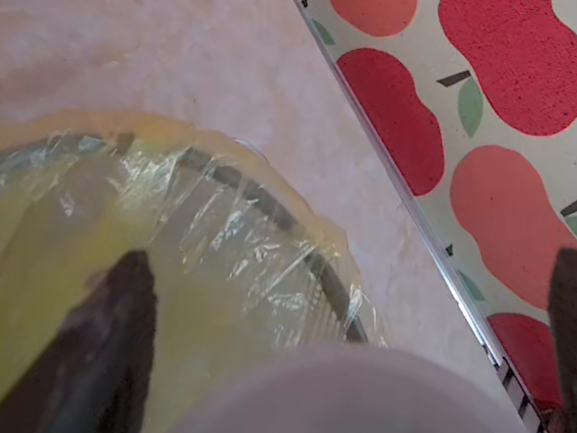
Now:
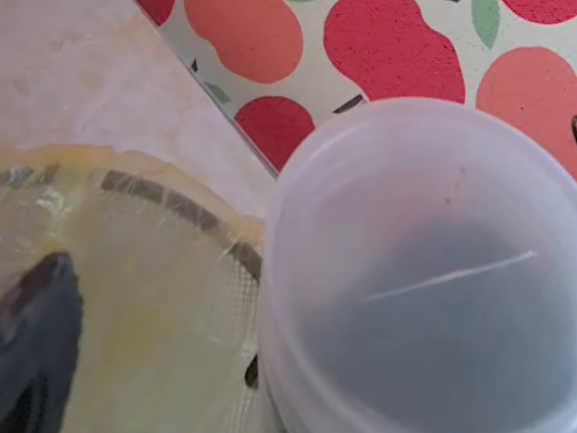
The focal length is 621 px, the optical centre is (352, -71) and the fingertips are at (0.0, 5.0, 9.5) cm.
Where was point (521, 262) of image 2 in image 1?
out of view
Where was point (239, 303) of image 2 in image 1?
[305, 316]
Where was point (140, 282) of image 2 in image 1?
[206, 273]
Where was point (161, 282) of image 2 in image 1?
[228, 277]
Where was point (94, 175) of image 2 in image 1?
[171, 153]
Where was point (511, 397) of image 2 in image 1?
out of view
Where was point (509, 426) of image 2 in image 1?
out of view
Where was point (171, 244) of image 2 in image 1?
[244, 240]
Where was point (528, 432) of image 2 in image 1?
out of view
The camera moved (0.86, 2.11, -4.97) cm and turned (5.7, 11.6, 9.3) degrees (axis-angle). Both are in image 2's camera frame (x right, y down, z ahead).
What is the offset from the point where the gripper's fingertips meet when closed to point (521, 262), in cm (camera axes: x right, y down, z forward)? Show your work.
Same point in image 1: out of view, so can't triangulate
Depth ~ 10.2 cm
Right of the camera ~ 2.8 cm
Down from the camera ~ 5.1 cm
From the fingertips = (right, down, depth) - fingertips = (2.8, 5.1, 10.2) - (0.0, 5.0, 9.5) = (2.8, 0.1, 0.7) cm
Between the fingers? maybe
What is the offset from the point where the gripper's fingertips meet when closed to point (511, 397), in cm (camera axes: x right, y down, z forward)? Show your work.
Same point in image 1: out of view, so can't triangulate
Depth ~ 9.1 cm
Right of the camera ~ 2.4 cm
Down from the camera ~ 6.5 cm
From the fingertips = (right, down, depth) - fingertips = (2.4, 6.5, 9.1) - (0.0, 5.0, 9.5) = (2.4, 1.5, -0.4) cm
Between the fingers? maybe
